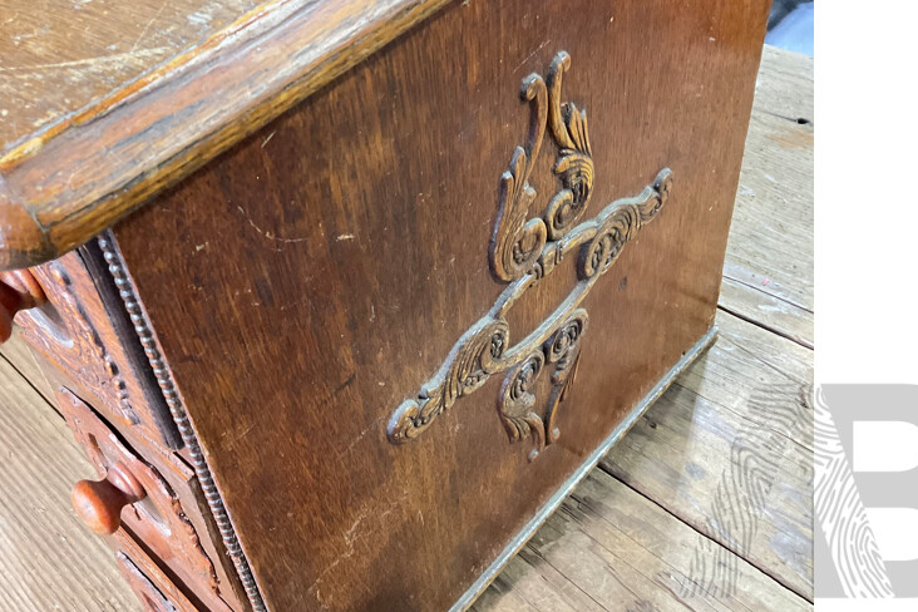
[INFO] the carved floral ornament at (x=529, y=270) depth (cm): 67
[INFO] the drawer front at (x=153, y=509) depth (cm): 67
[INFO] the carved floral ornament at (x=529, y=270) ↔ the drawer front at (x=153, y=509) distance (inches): 10
